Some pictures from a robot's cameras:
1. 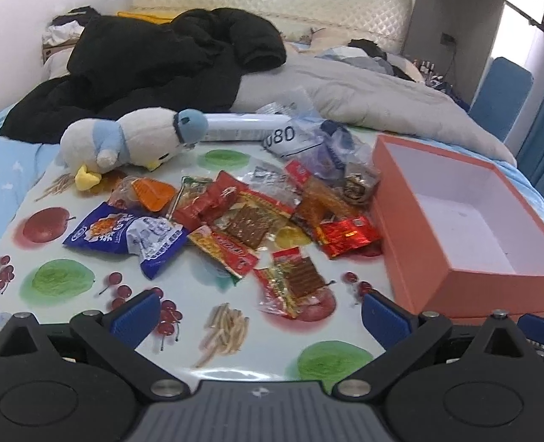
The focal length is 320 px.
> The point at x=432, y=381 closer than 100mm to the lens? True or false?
True.
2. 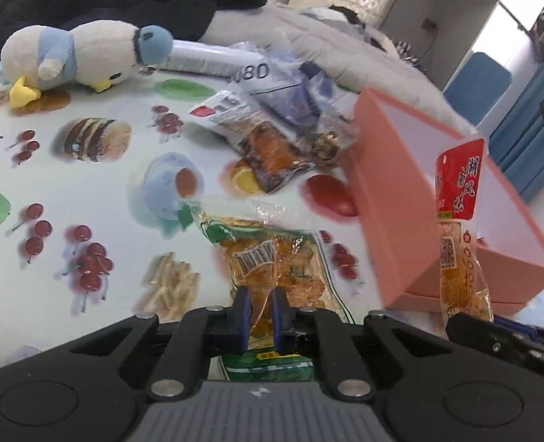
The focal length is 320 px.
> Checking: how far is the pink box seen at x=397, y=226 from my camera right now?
339mm.
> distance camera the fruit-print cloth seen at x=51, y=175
279mm.
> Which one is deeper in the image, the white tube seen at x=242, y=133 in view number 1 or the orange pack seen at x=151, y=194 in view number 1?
The white tube.
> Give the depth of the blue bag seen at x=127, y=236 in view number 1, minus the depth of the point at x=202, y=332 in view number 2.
297mm.
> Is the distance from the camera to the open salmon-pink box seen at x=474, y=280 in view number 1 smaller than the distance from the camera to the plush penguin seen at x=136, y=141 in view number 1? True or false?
True.
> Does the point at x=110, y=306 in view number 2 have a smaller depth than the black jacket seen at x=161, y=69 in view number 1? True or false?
True.
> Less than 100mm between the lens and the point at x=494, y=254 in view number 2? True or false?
False.
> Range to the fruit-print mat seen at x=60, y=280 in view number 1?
337mm.
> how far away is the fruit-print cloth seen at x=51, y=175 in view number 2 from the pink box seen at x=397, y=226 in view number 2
387mm.
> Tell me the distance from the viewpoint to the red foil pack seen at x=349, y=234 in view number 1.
482mm.
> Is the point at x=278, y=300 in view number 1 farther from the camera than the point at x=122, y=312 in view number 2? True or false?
True.
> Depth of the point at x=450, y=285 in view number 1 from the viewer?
310mm.
